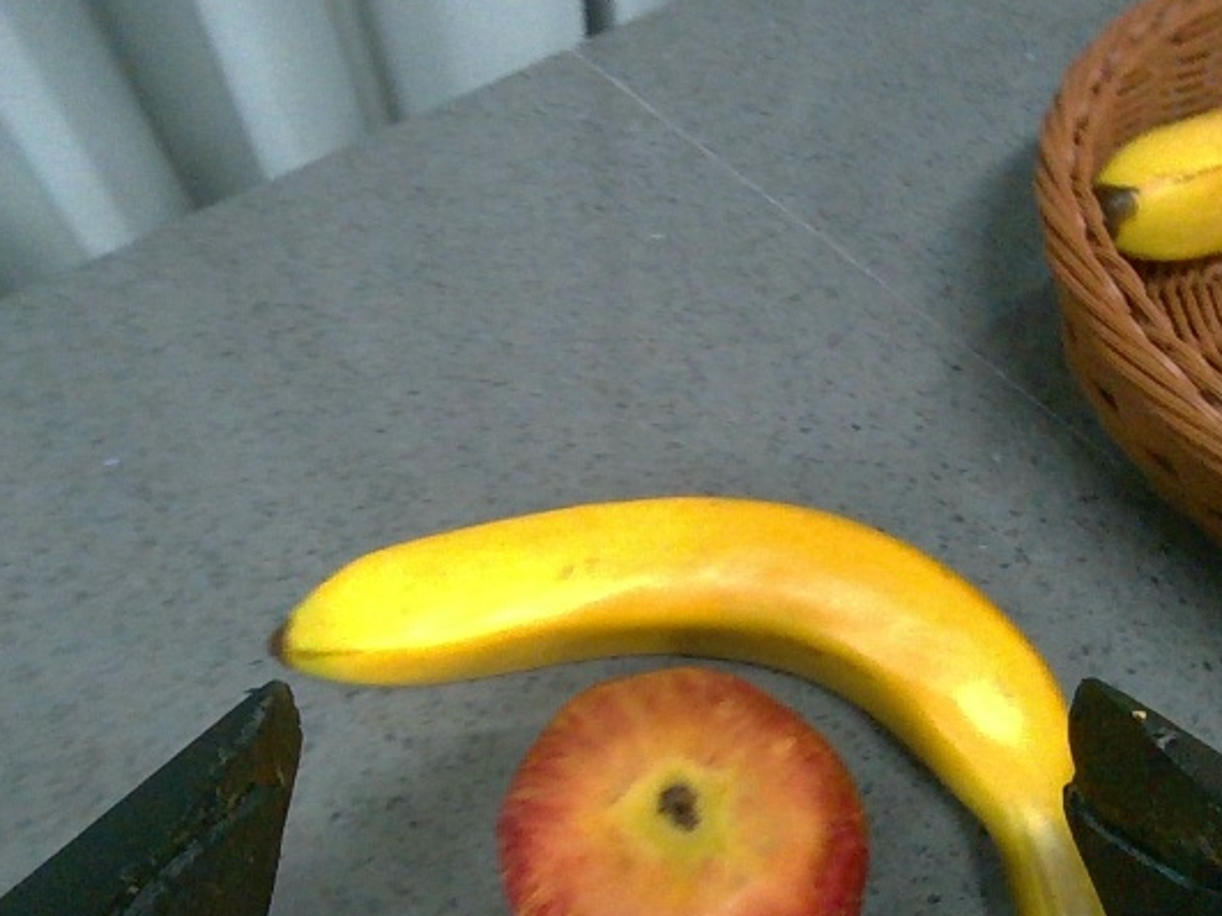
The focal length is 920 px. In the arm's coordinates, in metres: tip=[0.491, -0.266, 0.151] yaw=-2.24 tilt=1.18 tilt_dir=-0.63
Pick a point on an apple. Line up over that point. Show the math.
Apple: at (680, 848)
Where the gripper would land: (662, 859)
Offset right in the picture ~ 0.002 m
Offset up in the picture ~ 0.002 m
Picture right, in the arm's axes = (cos(yaw), sin(yaw)) = (cos(-2.24), sin(-2.24)) = (-0.620, -0.784)
Picture up, in the arm's axes = (-sin(yaw), cos(yaw)) = (0.784, -0.620)
Move = offset right * picture right + offset up * picture up = 0.002 * (-0.620, -0.784) + 0.002 * (0.784, -0.620) = (0.000, -0.003) m
Target = tip + move = (0.491, -0.266) + (0.000, -0.003) = (0.491, -0.269) m
Distance to move = sqrt(0.000**2 + (-0.003)**2) = 0.003 m
Already lined up (within 0.02 m)? 0.003 < 0.02, so yes
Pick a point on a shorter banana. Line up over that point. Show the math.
Shorter banana: at (700, 592)
Where the gripper would land: (662, 859)
Offset right in the picture ~ 0.011 m
Offset up in the picture ~ 0.066 m
Picture right, in the arm's axes = (cos(yaw), sin(yaw)) = (cos(-2.24), sin(-2.24)) = (-0.620, -0.784)
Picture up, in the arm's axes = (-sin(yaw), cos(yaw)) = (0.784, -0.620)
Move = offset right * picture right + offset up * picture up = 0.011 * (-0.620, -0.784) + 0.066 * (0.784, -0.620) = (0.045, -0.050) m
Target = tip + move = (0.491, -0.266) + (0.045, -0.050) = (0.536, -0.316) m
Distance to move = sqrt(0.045**2 + (-0.050)**2) = 0.067 m
Already lined up (within 0.02 m)? 0.067 >= 0.02, so no
